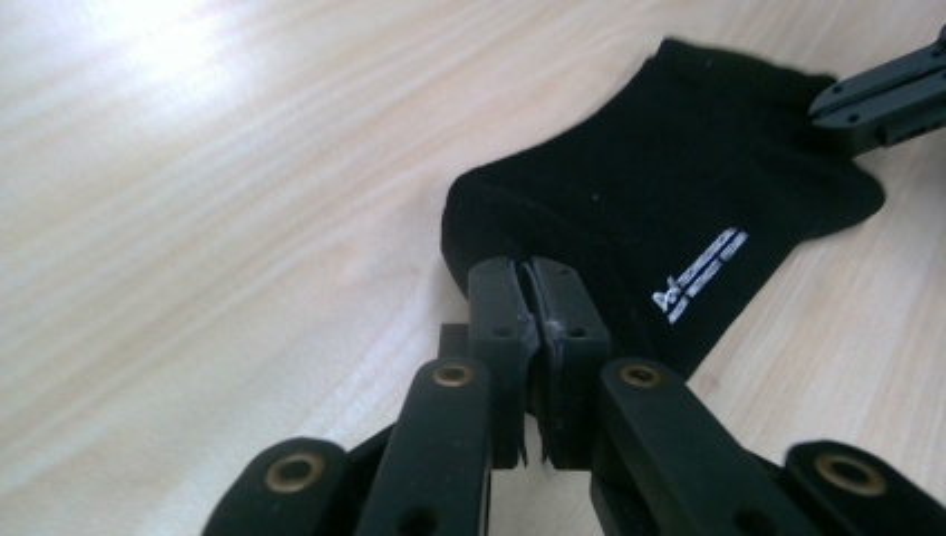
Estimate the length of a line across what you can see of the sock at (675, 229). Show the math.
Physical size ≈ 9.1 cm
Opposite edges: (597, 112), (735, 318)
Apparent size = √((735 - 597)² + (318 - 112)²) = 248 px
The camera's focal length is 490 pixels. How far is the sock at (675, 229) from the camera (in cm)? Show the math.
Depth = focal length × physical size / apparent size = 490 × 9.1 / 248 = 18.0 cm
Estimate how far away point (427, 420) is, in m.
0.06
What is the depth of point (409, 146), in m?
0.17
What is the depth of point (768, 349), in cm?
15.4
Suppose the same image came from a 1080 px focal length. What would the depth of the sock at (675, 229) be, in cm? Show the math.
Depth = focal length × physical size / apparent size = 1080 × 9.1 / 248 = 39.6 cm
